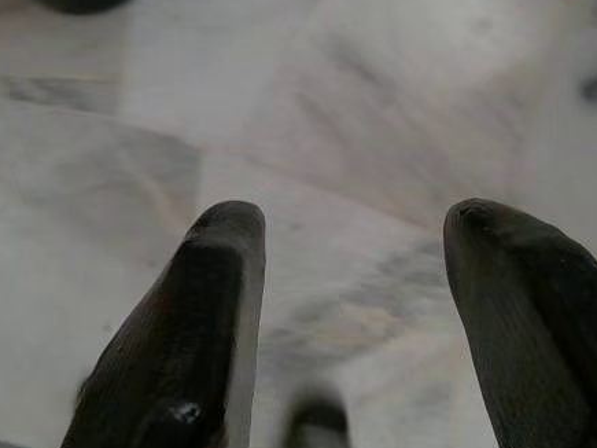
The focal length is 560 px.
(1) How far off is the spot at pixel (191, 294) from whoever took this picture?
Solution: Maybe 6.4 centimetres.
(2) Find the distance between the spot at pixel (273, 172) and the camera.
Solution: Somewhere near 70.4 centimetres.
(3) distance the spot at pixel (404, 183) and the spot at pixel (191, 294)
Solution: Somewhere around 65.2 centimetres.
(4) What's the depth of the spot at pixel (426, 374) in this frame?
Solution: Looks like 67.3 centimetres.
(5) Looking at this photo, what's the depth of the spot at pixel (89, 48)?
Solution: Close to 78.9 centimetres.
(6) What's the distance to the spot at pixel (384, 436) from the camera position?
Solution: It's 66.6 centimetres away.
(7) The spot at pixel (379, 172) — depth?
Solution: Maybe 69.9 centimetres.
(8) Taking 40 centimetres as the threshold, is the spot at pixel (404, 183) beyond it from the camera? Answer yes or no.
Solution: yes
